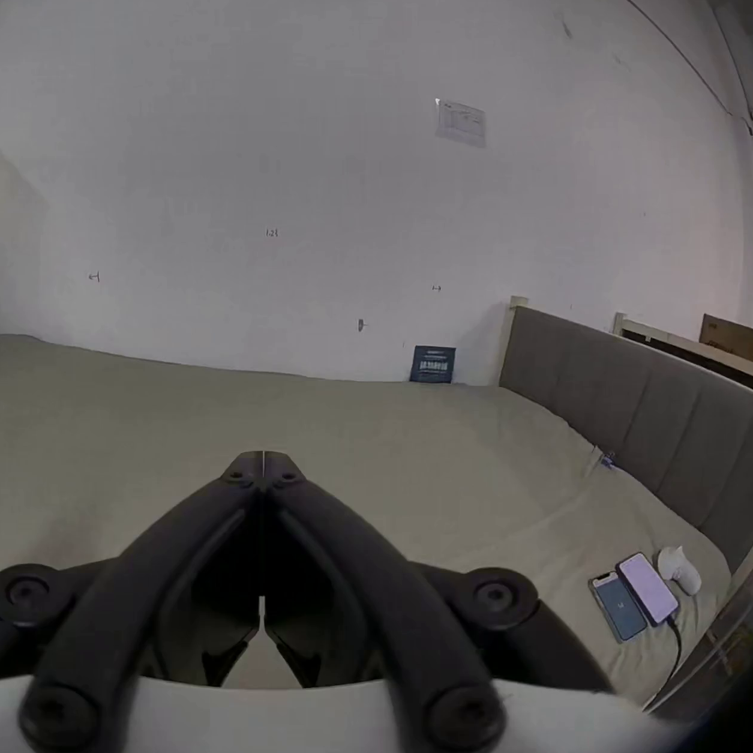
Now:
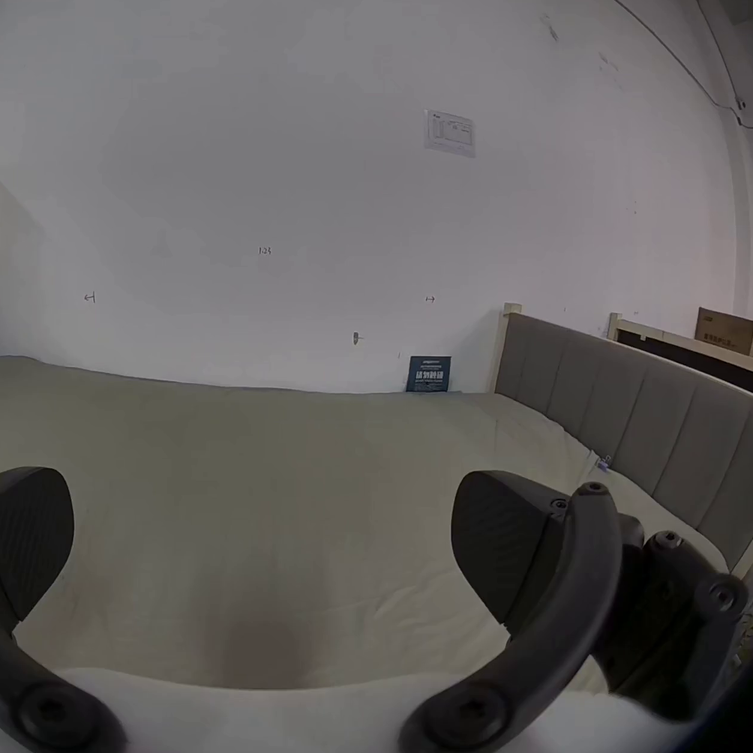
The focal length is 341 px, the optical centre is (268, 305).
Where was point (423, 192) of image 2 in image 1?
[433, 182]
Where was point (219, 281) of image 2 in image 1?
[225, 263]
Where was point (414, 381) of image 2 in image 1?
[418, 371]
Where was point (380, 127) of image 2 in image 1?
[391, 115]
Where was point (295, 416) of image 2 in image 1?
[298, 400]
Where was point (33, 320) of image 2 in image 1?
[37, 298]
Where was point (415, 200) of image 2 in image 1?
[424, 189]
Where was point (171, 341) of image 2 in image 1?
[175, 322]
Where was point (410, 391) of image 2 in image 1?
[414, 381]
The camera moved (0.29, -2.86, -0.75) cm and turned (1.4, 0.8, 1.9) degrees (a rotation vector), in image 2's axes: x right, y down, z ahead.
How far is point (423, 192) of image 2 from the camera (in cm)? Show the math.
In image 1: (433, 182)
Lens distortion: too large to triangulate
Depth ≈ 111.1 cm
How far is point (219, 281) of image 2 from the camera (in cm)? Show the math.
In image 1: (225, 263)
Lens distortion: small
Without the rotation = (225, 263) rotated by (-1.4, -0.8, -1.9) degrees = (219, 273)
Shift in y = 273 - 281 = -8 px, too small to triangulate
Depth ≈ 116.2 cm
